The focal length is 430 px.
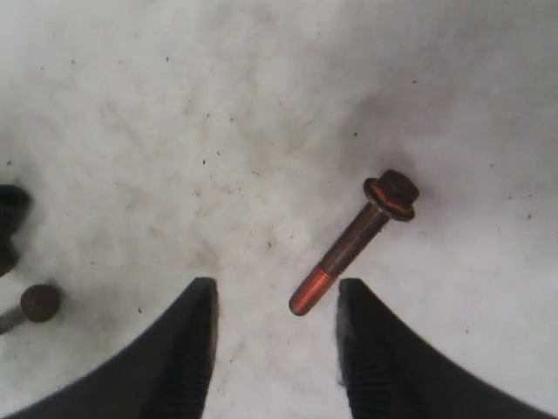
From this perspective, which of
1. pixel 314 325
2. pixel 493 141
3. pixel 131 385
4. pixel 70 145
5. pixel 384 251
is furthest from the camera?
pixel 70 145

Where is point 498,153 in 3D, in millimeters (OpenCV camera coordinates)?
(73, -12, 143)

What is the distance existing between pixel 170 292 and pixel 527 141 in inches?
6.54

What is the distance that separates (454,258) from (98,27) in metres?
0.174

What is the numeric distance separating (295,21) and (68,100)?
0.383 feet

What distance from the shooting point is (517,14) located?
5.13 inches

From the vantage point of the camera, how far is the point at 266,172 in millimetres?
175

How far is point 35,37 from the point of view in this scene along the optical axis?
0.653 feet

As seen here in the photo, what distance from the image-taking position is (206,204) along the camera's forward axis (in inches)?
7.47

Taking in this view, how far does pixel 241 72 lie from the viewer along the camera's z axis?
167mm

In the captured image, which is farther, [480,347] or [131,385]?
[480,347]

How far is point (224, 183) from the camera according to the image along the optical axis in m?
0.184

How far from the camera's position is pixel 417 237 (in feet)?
0.524

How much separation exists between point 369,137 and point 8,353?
0.876 feet

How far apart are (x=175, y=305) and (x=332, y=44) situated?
0.105 m

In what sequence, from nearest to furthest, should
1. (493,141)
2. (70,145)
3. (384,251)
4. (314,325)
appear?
1. (493,141)
2. (384,251)
3. (314,325)
4. (70,145)

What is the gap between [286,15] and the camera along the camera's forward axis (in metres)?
0.155

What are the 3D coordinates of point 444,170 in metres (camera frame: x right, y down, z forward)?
(0.058, -0.007, 0.150)

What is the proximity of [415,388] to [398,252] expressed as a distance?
99 millimetres

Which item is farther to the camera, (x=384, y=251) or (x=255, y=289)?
(x=255, y=289)

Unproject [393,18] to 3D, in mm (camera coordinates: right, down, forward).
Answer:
(38, -57, 143)

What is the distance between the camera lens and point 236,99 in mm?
171

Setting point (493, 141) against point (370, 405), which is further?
point (493, 141)
